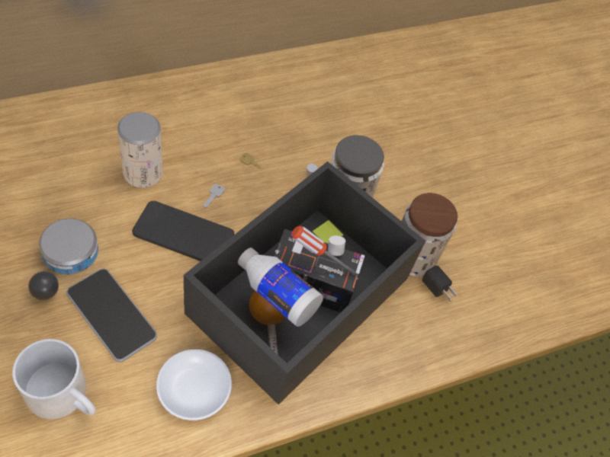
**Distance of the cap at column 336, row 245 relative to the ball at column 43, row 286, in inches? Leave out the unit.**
16.9

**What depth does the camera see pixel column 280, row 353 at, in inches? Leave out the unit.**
43.5

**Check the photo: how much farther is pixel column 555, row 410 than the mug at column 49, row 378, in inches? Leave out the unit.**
34.1

